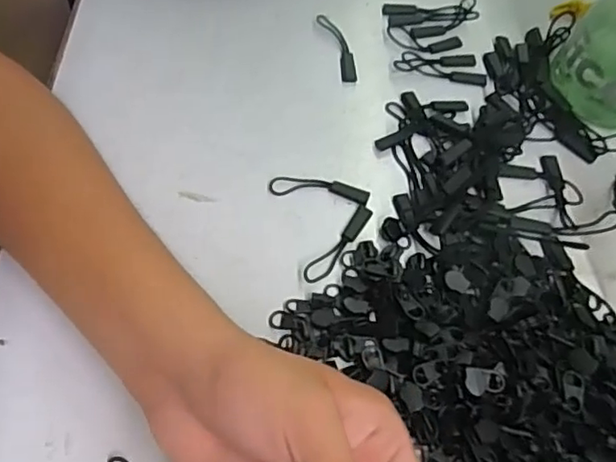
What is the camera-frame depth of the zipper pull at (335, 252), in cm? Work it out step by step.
Opposite edges: (370, 209), (306, 282)
True size parallel to the image plane ≈ 5.6 cm
Size in the image = √((370 − 306)² + (282 − 209)²) = 97 px
Focal length ≈ 580 px
Distance from the camera = focal length × true size ÷ size in the image = 580 × 5.6 ÷ 97 = 33.5 cm
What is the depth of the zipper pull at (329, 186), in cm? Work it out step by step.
Opposite edges: (268, 184), (370, 196)
True size parallel to the image plane ≈ 6.3 cm
Size in the image = √((370 − 268)² + (196 − 184)²) = 103 px
Distance from the camera = focal length × true size ÷ size in the image = 580 × 6.3 ÷ 103 = 35.5 cm
